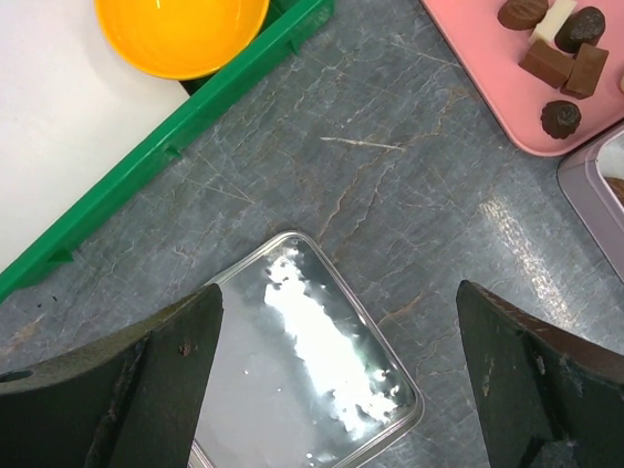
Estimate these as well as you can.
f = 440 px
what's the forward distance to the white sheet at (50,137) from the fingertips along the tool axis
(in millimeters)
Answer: Approx. 205 mm.
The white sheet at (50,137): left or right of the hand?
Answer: Left.
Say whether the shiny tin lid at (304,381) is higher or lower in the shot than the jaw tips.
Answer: Lower.
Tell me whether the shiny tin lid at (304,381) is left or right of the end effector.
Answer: Left.
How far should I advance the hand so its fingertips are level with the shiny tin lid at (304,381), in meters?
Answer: Approx. 0.053 m.
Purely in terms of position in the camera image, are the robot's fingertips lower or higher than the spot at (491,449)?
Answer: Higher.
